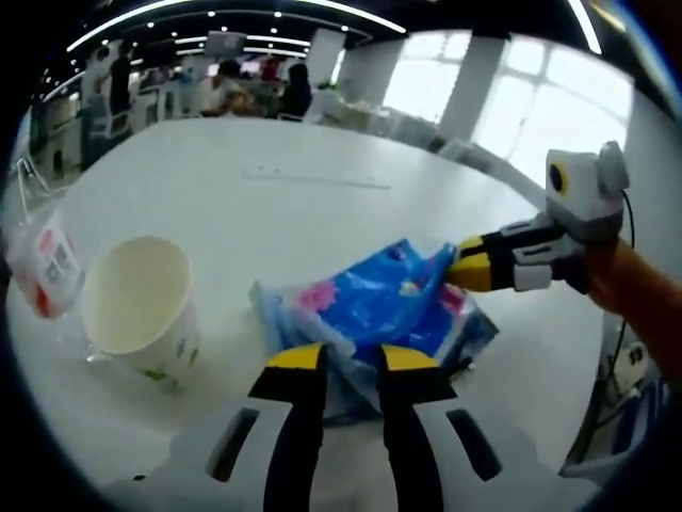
the spot at pixel (405, 156) distance from lens (centimeters):
80.9
range to the spot at pixel (355, 356) (centimeters):
10.9
point-to-point distance the spot at pixel (351, 112)–the spot at pixel (355, 356) (centimeters):
335.0
excess range of the spot at pixel (351, 112) relative to the spot at pixel (496, 406) (centimeters):
264.8
the spot at pixel (431, 277) camera depth (centimeters):
15.9
the spot at pixel (435, 395) observed depth (centimeters):
6.7
the spot at pixel (433, 403) depth value (centimeters):
6.2
